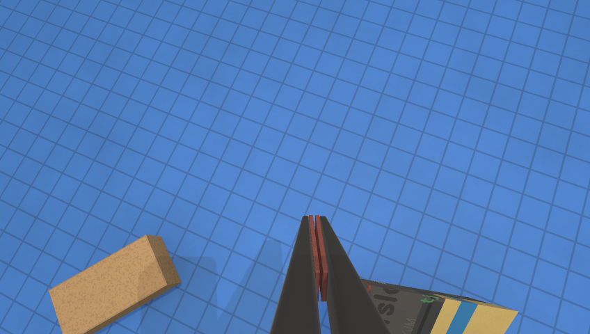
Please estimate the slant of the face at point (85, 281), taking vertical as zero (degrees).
90°
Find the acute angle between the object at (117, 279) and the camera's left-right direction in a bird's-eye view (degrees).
30°
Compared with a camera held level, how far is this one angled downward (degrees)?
74°
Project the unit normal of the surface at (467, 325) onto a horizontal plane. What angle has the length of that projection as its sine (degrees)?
47°
